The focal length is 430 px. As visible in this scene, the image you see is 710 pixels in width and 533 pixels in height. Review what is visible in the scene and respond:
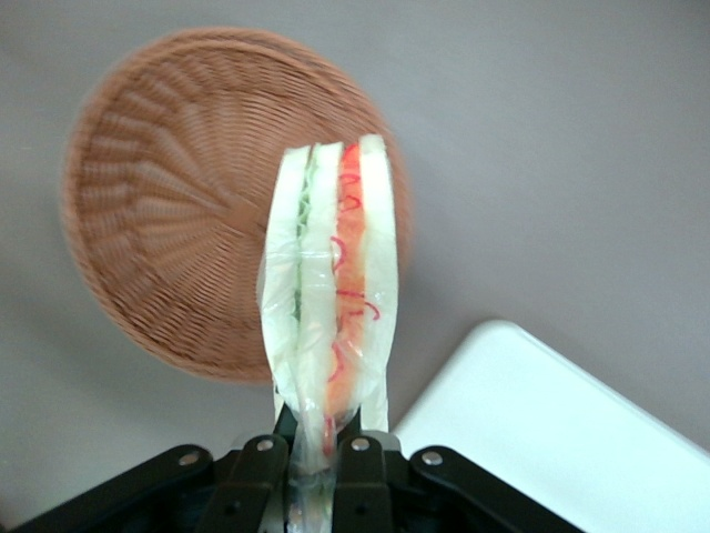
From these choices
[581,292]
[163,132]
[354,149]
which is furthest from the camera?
[581,292]

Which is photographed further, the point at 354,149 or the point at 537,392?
the point at 537,392

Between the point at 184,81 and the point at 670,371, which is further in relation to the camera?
the point at 670,371

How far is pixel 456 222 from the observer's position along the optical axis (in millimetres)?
403

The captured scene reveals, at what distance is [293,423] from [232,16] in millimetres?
372

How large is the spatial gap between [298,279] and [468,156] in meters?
0.290

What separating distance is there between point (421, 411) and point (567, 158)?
0.283 metres

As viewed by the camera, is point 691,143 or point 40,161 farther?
point 40,161

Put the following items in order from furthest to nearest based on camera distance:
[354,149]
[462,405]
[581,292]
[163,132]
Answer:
[462,405] → [581,292] → [163,132] → [354,149]

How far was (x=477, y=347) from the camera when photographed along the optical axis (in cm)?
42.8

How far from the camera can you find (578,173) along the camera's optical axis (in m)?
0.388

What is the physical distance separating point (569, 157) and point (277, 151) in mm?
263

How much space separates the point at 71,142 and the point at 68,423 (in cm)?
31.6

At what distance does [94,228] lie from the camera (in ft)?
1.250

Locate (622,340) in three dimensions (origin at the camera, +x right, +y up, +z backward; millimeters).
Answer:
(261, -67, -422)

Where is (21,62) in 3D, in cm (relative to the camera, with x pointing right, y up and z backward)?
(-30.5, 19.0, -38.9)

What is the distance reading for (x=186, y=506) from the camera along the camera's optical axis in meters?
0.104

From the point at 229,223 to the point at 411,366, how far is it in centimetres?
22.9

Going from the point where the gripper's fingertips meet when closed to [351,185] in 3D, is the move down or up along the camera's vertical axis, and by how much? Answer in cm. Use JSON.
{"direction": "up", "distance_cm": 8.6}

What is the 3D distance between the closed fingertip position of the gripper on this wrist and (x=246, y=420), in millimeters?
337

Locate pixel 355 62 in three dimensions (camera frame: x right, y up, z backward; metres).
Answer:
(-0.002, 0.184, -0.376)

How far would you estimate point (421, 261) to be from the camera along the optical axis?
0.413 m

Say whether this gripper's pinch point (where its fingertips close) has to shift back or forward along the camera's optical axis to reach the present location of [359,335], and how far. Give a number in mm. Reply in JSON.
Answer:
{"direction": "back", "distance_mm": 22}

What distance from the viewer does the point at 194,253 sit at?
1.355ft

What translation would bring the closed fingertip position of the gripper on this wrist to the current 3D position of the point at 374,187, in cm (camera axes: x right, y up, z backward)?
(1.8, 8.5, -0.2)

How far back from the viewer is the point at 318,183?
16.8 cm

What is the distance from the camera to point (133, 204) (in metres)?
0.403
